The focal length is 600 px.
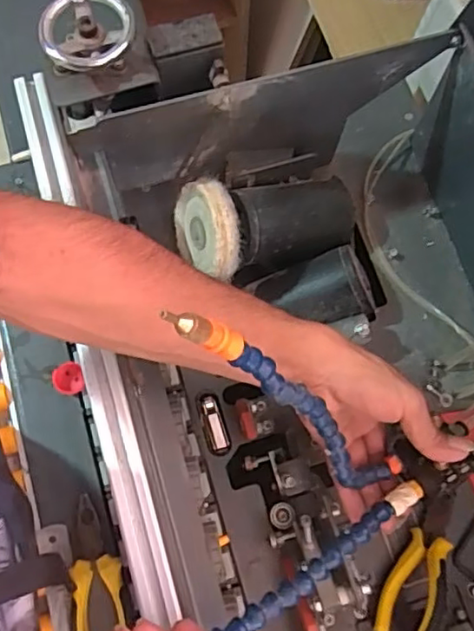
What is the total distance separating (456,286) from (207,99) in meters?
0.333

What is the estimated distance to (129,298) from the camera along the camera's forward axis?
0.361 metres

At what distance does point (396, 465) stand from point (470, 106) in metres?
0.326

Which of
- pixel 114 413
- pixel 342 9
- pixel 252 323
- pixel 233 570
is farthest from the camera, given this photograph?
pixel 342 9

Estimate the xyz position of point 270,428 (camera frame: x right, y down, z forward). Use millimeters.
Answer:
(33, 111, 601)

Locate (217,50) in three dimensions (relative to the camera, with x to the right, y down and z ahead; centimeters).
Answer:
(-1.6, -22.0, 48.5)

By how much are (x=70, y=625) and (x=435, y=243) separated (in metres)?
0.523

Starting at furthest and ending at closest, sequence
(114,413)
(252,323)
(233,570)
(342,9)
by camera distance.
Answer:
1. (342,9)
2. (233,570)
3. (114,413)
4. (252,323)

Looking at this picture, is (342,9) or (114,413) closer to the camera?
(114,413)

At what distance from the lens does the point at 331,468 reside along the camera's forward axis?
46.0cm

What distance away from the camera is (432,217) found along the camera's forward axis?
0.668 m

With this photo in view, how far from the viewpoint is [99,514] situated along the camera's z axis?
1.866 feet

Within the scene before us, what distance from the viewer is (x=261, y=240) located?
574mm

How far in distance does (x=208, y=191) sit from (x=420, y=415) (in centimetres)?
26.6

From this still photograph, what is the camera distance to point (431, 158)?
2.138 ft

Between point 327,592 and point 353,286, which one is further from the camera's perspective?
point 353,286

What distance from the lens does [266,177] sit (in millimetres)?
588

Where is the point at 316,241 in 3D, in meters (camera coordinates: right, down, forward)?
(0.080, -0.076, 0.603)

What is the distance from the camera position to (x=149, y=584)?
1.482ft

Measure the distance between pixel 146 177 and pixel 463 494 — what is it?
17.03 inches

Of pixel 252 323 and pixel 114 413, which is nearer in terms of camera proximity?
pixel 252 323

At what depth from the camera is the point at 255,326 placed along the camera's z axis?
0.409m

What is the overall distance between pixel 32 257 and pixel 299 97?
0.303 m
